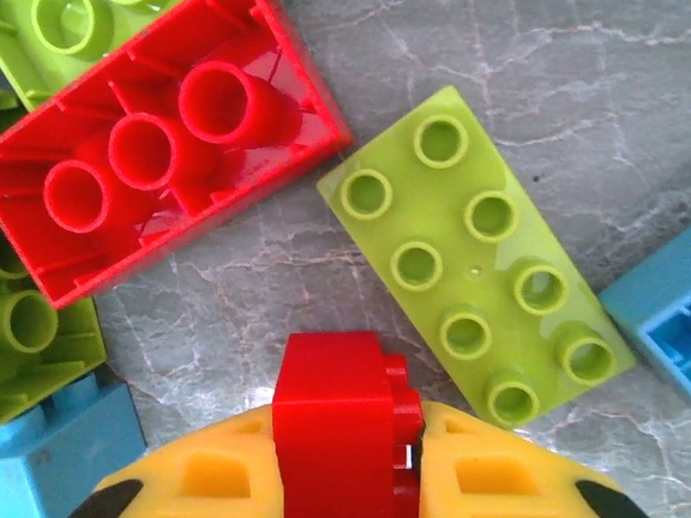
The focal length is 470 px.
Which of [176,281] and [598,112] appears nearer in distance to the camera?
[598,112]

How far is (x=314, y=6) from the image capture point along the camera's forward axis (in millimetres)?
93

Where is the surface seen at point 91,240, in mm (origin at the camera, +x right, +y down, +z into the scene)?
(-55, -4, 103)

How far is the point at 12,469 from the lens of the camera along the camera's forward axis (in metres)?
0.089

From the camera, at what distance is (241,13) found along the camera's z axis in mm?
83

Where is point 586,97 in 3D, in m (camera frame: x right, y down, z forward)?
(0.046, -0.031, 0.088)

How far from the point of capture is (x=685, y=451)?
0.098m

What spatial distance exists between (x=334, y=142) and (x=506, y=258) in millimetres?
39

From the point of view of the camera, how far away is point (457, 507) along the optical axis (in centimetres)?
5.7

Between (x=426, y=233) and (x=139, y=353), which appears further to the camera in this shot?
(x=139, y=353)

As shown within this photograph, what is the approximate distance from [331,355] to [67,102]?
0.065 m

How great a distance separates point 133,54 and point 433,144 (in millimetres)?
53

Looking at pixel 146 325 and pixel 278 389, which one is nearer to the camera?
pixel 278 389

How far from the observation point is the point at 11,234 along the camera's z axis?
8.7cm

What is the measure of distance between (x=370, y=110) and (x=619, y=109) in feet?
0.158

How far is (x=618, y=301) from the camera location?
8.4cm

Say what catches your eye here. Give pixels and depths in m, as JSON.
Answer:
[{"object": "small red studded plastic brick", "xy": [343, 417], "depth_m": 0.074}, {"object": "larger red brick", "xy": [148, 160], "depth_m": 0.087}, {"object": "grey marbled bench", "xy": [268, 273], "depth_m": 0.106}, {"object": "lime-green eight-stud brick", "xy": [478, 285], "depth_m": 0.089}]

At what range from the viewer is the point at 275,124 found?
3.40 inches
